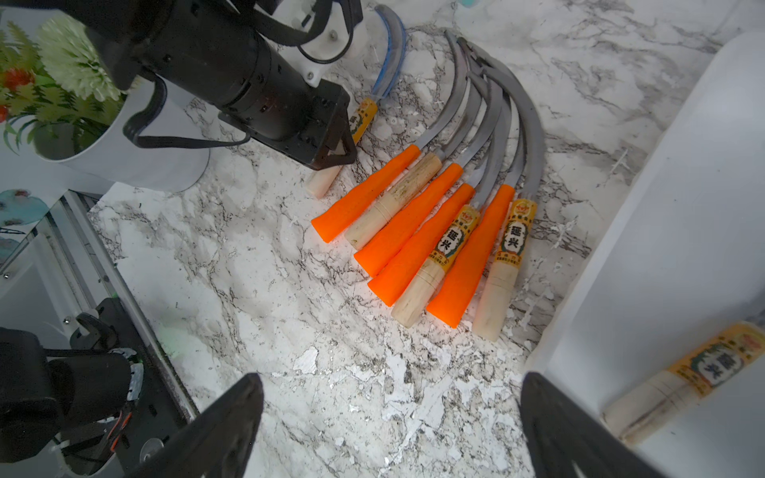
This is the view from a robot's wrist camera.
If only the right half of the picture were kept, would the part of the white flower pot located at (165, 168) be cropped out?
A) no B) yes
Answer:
B
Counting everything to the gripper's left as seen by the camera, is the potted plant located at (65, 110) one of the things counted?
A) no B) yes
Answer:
B
